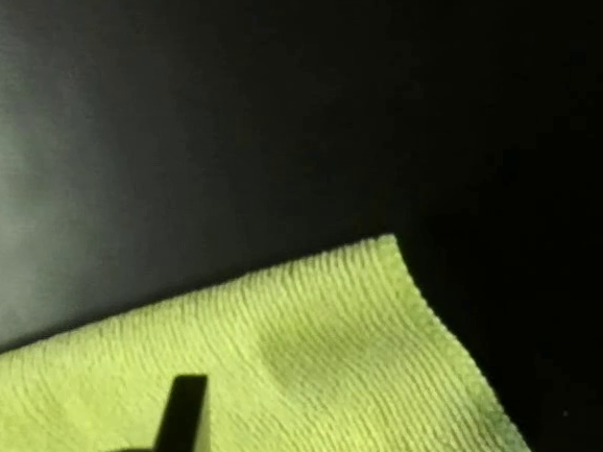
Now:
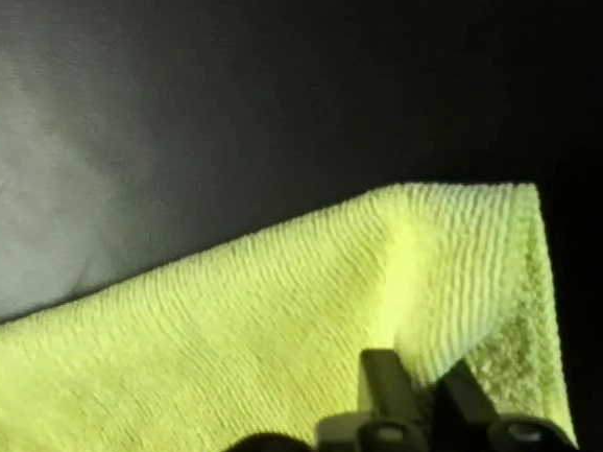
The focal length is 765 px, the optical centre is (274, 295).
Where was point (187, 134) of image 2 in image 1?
[53, 205]
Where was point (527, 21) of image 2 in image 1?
[390, 102]
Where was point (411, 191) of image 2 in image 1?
[280, 272]
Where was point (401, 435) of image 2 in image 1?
on the gripper
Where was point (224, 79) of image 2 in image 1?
[89, 151]
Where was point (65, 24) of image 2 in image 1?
out of view
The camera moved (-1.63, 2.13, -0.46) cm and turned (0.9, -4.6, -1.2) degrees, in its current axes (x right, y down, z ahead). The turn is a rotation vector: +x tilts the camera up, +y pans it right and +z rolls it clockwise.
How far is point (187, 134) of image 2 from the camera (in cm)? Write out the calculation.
Same point in image 1: (53, 205)
Lens distortion: small
Corrected for the turn = (53, 205) rotated by (-0.9, 4.6, 1.2) degrees = (120, 215)
Disparity in y = 215 - 134 = 81 px
Pixels from centre = 215 - 295 = -80 px
Depth = (focal length * move down - pixels from centre * move ahead) / disparity = (765 * 2.13 - (-80) * (-0.46)) / 81 = (1629.45 - 36.8) / 81 = 1592.65 / 81 = 19.7 cm
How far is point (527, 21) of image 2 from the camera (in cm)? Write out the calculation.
Same point in image 1: (390, 102)
Lens distortion: small
Corrected for the turn = (390, 102) rotated by (-0.9, 4.6, 1.2) degrees = (457, 115)
Disparity in y = 115 - 21 = 94 px
Pixels from centre = 115 - 295 = -180 px
Depth = (focal length * move down - pixels from centre * move ahead) / disparity = (765 * 2.13 - (-180) * (-0.46)) / 94 = (1629.45 - 82.8) / 94 = 1546.65 / 94 = 16.5 cm
